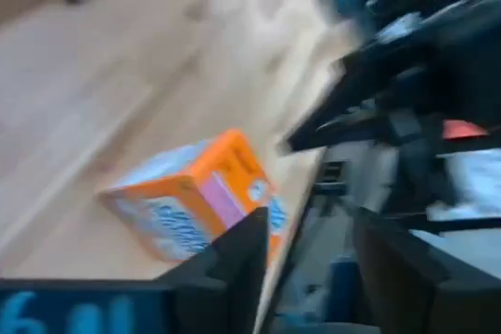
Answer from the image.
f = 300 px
From the fingertips, the distance to the orange box at 184,198 comes to 0.079 metres.
